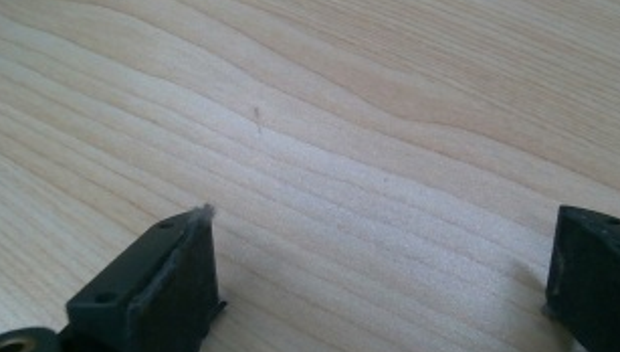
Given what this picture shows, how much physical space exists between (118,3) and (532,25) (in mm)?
147

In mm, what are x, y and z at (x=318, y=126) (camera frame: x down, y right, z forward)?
(-14, 3, 131)

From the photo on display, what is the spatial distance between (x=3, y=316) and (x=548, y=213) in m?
0.137

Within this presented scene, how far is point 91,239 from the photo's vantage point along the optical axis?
0.381 feet

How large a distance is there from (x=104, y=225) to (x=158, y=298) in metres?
0.061

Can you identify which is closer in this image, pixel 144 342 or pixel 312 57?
pixel 144 342

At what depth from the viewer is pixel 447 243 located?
10.8cm

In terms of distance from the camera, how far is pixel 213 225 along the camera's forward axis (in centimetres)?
11.6

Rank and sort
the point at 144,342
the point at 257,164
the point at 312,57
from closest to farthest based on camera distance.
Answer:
1. the point at 144,342
2. the point at 257,164
3. the point at 312,57

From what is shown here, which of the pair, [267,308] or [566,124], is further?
[566,124]

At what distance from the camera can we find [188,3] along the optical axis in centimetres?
16.4

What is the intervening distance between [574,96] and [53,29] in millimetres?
174

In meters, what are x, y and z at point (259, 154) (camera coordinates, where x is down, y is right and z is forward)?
(-0.006, -0.014, 0.127)

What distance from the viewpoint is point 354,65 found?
143 millimetres

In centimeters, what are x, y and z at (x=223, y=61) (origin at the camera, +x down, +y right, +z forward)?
(-3.7, -2.8, 14.7)

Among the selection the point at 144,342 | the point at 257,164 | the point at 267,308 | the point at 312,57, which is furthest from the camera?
the point at 312,57

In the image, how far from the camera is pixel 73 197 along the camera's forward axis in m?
0.123

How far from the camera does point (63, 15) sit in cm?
16.5

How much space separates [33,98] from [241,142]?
6.9 cm

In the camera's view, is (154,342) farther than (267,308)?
No

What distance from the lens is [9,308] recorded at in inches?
4.25

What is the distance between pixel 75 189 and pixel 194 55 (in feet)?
0.184

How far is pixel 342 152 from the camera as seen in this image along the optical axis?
125 millimetres
